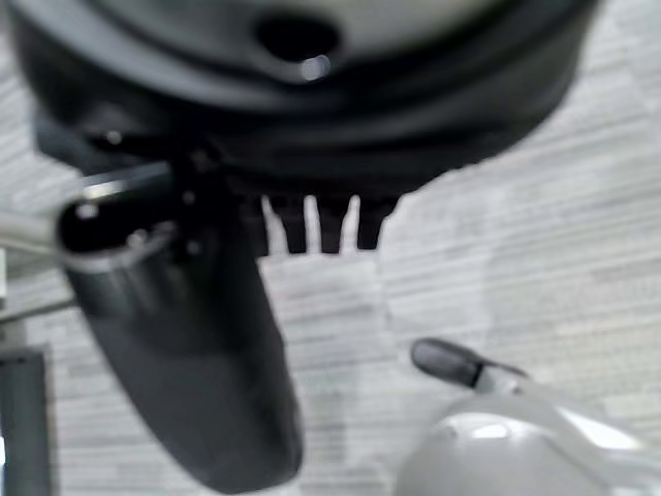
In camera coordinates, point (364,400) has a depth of 25.6 in.
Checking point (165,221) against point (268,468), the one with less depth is point (165,221).
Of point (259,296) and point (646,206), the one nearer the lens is point (259,296).
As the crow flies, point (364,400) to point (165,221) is 26.4 in.
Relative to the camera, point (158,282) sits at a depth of 2.4 in.
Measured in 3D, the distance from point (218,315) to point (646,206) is 28.6 in.
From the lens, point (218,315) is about 2.8 in away.
